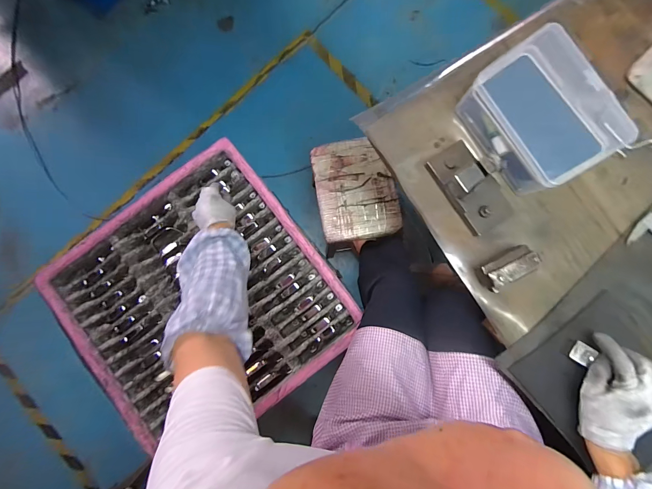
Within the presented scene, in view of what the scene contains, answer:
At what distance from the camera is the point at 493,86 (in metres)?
0.51

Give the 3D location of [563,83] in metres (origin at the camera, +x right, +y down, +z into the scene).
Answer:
(0.312, -0.211, 0.425)

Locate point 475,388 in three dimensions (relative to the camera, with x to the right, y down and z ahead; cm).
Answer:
(24.6, 23.7, 53.3)

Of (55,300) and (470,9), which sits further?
(470,9)

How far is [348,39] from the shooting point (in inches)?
55.33

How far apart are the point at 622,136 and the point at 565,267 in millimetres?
185

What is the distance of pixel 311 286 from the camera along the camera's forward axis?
2.513 feet

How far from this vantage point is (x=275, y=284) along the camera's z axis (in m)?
0.76

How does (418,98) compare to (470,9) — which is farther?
(470,9)

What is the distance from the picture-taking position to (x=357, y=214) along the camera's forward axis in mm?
899

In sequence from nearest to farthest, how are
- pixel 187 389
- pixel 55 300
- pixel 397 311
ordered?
pixel 187 389, pixel 397 311, pixel 55 300

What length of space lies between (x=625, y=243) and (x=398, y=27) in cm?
130.2

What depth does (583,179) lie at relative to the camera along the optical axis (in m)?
0.49

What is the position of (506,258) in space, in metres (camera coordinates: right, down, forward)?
(0.248, 0.019, 0.443)

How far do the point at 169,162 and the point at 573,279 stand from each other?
1431 millimetres

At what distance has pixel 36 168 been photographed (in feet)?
4.60

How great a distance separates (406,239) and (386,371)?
442 millimetres

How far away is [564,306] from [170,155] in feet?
4.75

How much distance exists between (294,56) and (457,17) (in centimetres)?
68.5

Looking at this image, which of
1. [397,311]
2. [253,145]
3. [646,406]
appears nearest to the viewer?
[646,406]

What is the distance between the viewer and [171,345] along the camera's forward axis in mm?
418

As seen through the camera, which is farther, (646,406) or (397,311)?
(397,311)

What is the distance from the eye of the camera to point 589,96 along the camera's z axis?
0.41 meters
